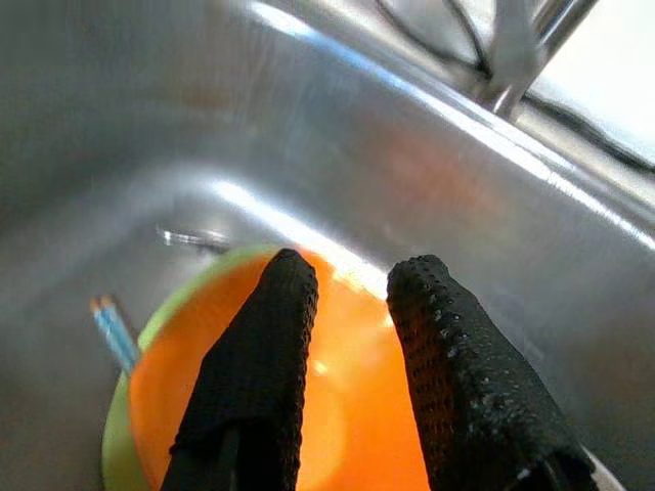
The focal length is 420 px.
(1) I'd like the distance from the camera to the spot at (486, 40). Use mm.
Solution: around 337 mm
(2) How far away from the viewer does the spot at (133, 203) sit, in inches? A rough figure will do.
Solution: around 13 in
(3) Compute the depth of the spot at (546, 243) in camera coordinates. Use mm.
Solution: around 312 mm
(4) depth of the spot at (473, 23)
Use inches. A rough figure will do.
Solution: around 14 in
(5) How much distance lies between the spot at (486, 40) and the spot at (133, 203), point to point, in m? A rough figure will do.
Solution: around 0.32 m
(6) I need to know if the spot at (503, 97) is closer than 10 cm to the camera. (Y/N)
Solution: N
